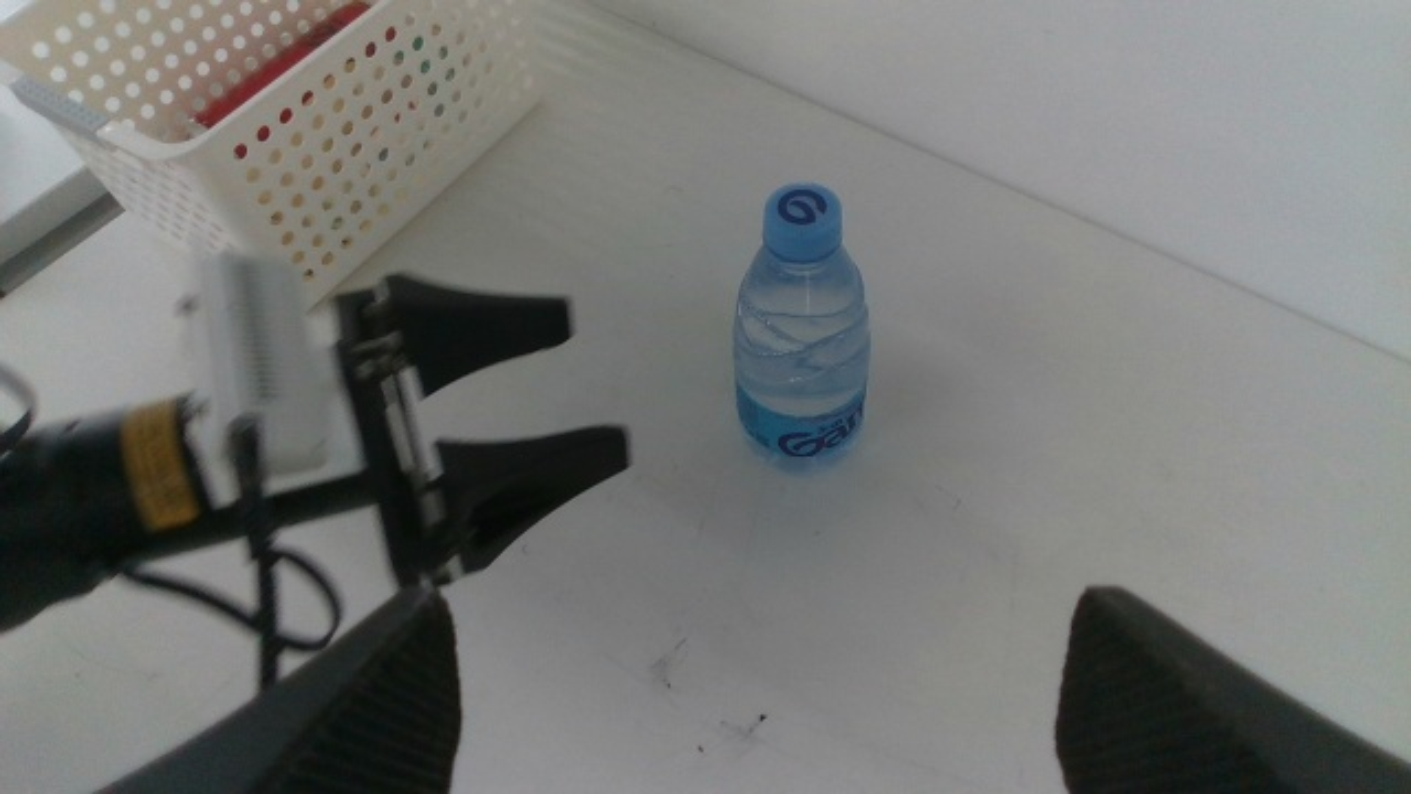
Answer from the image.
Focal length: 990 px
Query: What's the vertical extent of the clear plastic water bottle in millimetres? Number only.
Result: 170
